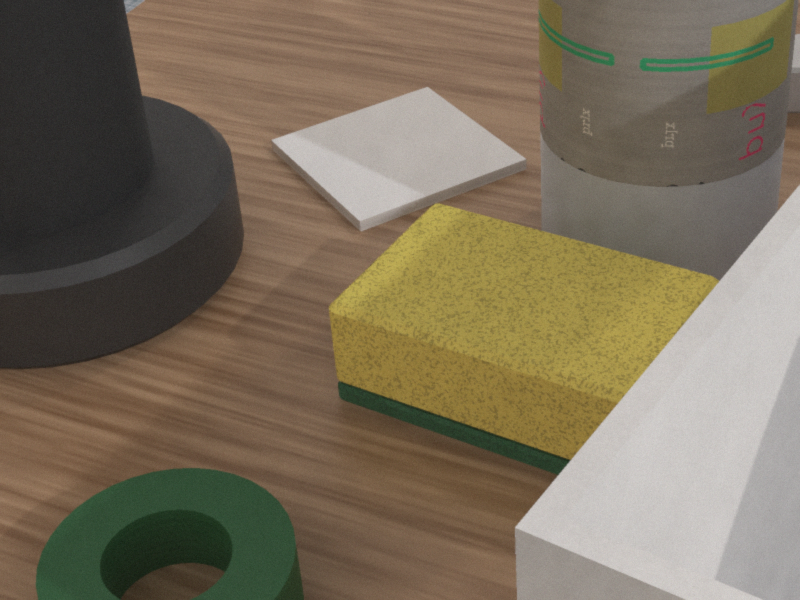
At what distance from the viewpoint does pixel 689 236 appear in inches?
17.46

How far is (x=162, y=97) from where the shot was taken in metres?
0.585

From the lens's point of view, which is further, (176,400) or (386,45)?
(386,45)

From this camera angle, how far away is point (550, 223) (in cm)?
47.2

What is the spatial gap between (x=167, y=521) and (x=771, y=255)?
6.89 inches

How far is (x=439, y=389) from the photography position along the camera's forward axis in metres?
0.400

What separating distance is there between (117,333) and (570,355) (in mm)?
144

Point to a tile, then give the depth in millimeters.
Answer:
(397, 157), 527 millimeters

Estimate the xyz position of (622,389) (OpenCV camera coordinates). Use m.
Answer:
(0.056, 0.022, 0.369)

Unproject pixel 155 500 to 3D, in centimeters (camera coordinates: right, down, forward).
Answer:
(-6.1, 5.0, 37.0)

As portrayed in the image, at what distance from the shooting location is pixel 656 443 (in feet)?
0.785

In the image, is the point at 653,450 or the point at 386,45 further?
the point at 386,45

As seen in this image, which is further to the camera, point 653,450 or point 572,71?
point 572,71

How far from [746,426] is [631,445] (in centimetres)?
6.0

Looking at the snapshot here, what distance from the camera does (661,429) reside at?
0.239m

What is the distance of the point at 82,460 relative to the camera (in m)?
0.413

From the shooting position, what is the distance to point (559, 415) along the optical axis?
1.251ft

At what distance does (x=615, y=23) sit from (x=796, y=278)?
0.148 meters
